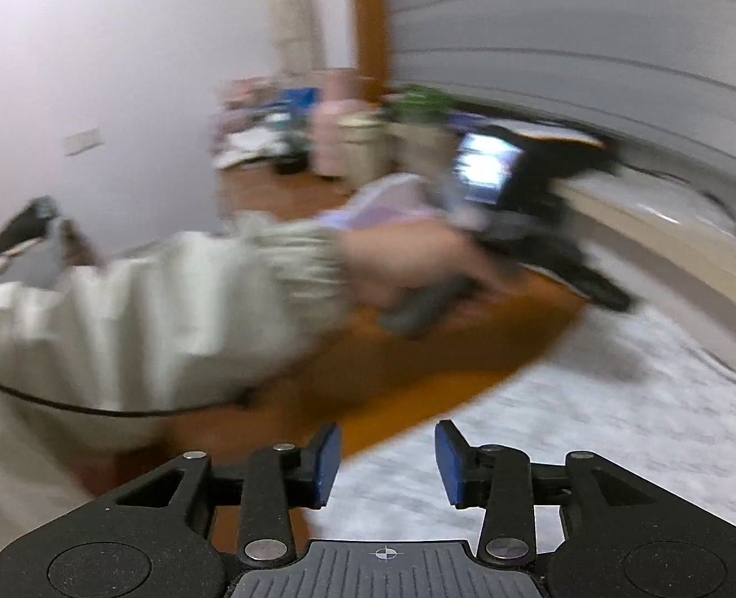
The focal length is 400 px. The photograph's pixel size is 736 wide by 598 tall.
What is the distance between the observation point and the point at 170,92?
1.373 m

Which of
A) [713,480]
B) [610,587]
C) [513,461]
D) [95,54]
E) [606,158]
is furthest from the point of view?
[95,54]

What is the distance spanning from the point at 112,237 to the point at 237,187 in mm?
1001

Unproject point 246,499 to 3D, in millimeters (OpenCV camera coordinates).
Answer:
(-24, 37, 70)

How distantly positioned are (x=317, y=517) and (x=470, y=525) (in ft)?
0.344

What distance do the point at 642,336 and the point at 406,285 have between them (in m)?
0.268

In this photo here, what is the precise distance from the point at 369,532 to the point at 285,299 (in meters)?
0.171

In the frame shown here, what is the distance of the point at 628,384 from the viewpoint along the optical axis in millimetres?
319

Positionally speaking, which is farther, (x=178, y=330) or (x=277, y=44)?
(x=277, y=44)

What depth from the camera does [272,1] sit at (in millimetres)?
1193

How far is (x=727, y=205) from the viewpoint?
0.352 m

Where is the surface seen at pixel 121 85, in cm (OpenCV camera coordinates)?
(-98.7, -86.9, 127.4)

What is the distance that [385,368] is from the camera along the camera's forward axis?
384 millimetres

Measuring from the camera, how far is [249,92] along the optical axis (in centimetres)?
147.7

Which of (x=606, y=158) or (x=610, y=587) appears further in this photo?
(x=606, y=158)

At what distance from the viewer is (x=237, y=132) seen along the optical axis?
140.5cm

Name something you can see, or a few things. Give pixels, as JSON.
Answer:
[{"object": "white wall", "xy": [77, 75]}]

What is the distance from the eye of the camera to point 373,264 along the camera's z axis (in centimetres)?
30.0
